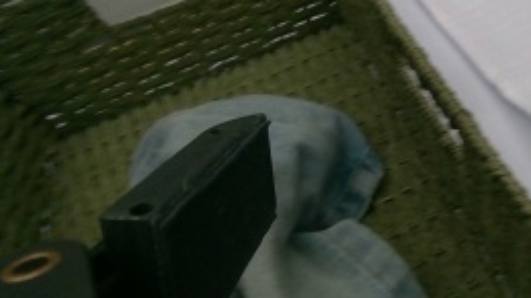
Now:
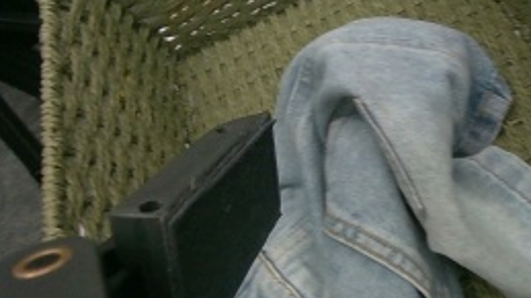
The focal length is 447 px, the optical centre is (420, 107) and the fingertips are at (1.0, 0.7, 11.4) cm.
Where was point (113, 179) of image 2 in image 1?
out of view
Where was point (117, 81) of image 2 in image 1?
out of view
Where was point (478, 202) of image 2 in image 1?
[325, 278]
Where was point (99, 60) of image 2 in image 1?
out of view
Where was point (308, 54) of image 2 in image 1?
[160, 126]
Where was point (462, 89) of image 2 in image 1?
[318, 161]
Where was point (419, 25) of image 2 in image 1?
[292, 102]
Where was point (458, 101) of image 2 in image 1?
[313, 174]
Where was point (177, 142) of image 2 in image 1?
[29, 223]
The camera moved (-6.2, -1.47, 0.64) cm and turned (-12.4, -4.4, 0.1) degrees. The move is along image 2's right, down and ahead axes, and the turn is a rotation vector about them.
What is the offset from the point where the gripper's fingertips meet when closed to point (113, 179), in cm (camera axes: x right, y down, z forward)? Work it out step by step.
Match in image 1: out of view, so can't triangulate
Depth ≈ 23.2 cm
Right of the camera ≈ -16.1 cm
Down from the camera ≈ 3.8 cm
From the fingertips = (right, down, depth) - fingertips = (-16.1, 3.8, 23.2) - (1.0, 0.7, 11.4) = (-17.1, 3.1, 11.8) cm
Would the fingertips close on that exact spot? no
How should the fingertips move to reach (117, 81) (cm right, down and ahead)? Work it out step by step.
Match in image 1: out of view, so can't triangulate
Depth ≈ 27.7 cm
Right of the camera ≈ -19.0 cm
Down from the camera ≈ -1.6 cm
From the fingertips = (right, down, depth) - fingertips = (-19.0, -1.6, 27.7) - (1.0, 0.7, 11.4) = (-20.0, -2.3, 16.3) cm
Would the fingertips close on that exact spot? no
